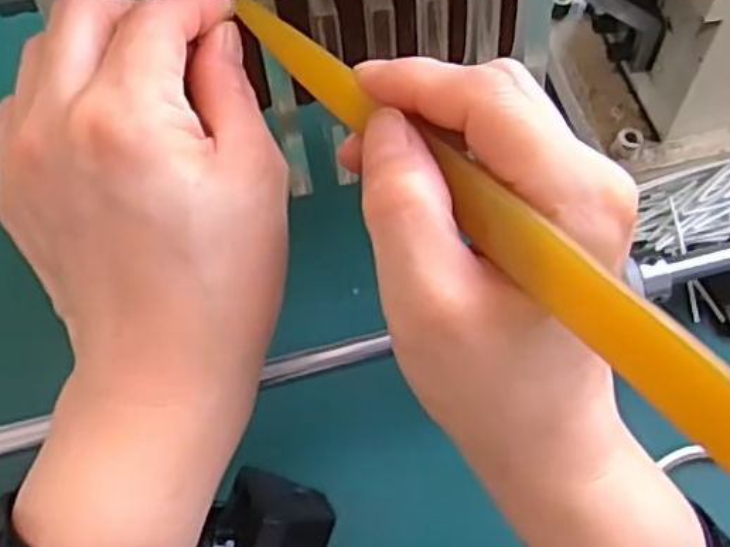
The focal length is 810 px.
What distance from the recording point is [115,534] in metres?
0.214

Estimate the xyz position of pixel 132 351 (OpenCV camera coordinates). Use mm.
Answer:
(-57, 18, 215)

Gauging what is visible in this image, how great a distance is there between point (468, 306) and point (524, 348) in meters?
0.016

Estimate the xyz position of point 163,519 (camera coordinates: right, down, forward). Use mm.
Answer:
(-49, 60, 219)

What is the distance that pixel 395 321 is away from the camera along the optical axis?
0.187 m

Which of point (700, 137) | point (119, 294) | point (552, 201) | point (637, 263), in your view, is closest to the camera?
point (552, 201)

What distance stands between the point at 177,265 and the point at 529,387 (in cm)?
9.1

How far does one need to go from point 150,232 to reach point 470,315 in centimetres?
8.1

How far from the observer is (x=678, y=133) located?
1.294 feet

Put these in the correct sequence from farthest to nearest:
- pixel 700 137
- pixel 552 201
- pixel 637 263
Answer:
pixel 700 137
pixel 637 263
pixel 552 201

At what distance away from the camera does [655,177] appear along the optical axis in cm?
39.9

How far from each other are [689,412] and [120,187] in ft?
0.448

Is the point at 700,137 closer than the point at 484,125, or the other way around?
the point at 484,125

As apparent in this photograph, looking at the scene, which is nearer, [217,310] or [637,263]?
[217,310]

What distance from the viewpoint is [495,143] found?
18.1 centimetres

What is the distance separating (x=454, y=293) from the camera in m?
0.181

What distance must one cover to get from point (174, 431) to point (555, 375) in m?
0.096

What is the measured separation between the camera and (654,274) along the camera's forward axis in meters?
0.328

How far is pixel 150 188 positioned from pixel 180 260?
0.020 metres

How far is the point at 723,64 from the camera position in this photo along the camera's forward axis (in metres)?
0.347

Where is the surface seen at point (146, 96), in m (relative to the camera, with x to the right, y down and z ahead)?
(-0.053, -0.044, 0.200)

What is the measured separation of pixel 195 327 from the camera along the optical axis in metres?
0.214

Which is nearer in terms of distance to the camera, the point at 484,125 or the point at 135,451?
the point at 484,125
